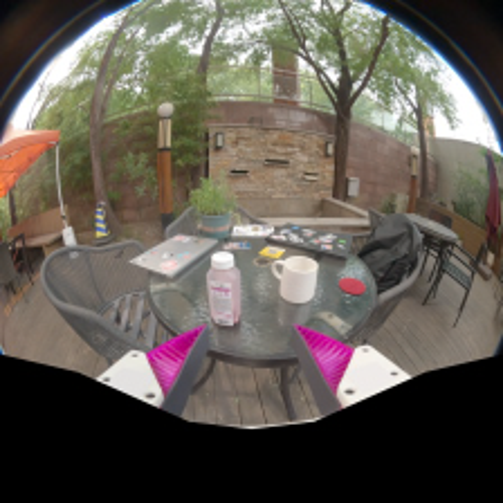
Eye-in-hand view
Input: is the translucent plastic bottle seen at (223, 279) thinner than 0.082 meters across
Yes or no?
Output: Yes.
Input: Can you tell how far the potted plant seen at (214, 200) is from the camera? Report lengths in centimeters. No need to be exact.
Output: I'd say 80 centimeters.
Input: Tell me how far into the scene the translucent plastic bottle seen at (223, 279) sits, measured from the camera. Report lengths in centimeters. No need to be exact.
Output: Depth: 36 centimeters.
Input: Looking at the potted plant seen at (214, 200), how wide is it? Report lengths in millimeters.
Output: I'd estimate 167 millimeters.
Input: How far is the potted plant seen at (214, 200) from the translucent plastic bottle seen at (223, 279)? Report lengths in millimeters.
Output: Approximately 528 millimeters.
